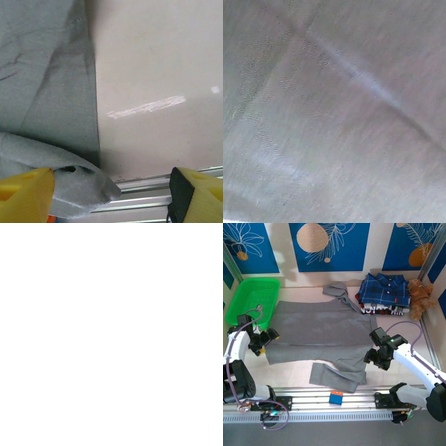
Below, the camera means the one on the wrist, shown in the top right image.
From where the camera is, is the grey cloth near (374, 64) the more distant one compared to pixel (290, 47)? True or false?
True.
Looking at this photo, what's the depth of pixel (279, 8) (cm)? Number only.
15.7
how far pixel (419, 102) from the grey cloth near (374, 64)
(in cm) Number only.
4.9
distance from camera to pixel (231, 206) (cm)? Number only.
18.7
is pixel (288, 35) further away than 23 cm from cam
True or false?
False.
